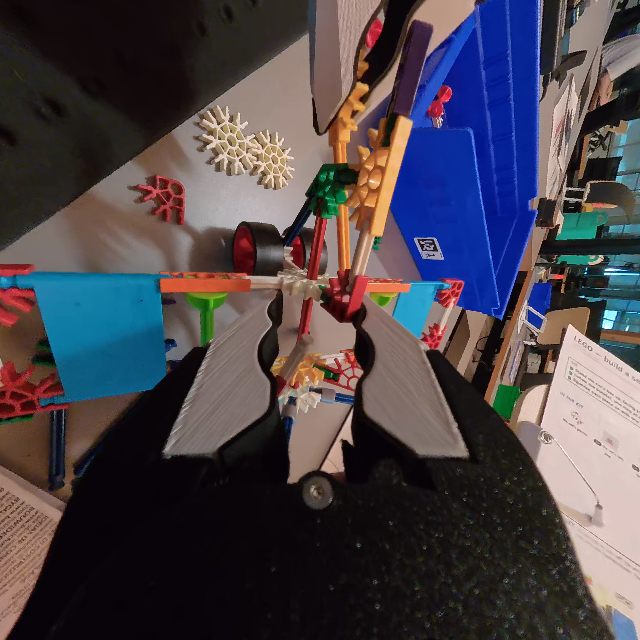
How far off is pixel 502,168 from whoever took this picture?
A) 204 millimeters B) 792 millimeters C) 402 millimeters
C) 402 millimeters

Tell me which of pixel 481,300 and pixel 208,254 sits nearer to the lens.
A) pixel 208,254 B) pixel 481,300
A) pixel 208,254

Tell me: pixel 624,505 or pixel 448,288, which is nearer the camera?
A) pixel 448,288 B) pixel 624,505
A) pixel 448,288

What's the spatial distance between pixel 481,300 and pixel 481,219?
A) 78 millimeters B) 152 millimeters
B) 152 millimeters

